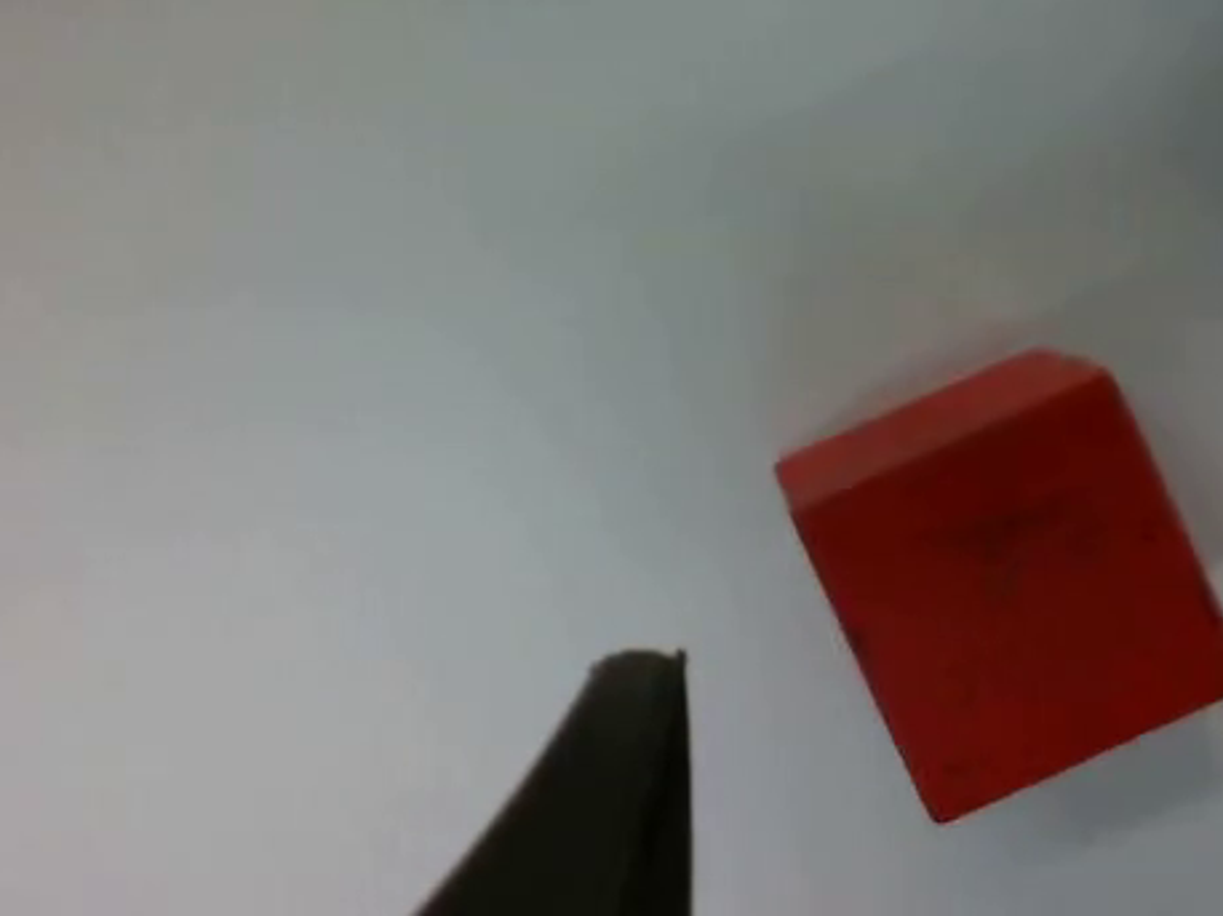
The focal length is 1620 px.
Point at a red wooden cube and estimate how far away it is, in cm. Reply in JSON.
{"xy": [1013, 575], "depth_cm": 22.0}
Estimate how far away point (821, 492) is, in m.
0.223
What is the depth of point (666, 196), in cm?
26.2
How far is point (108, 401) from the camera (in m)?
0.258
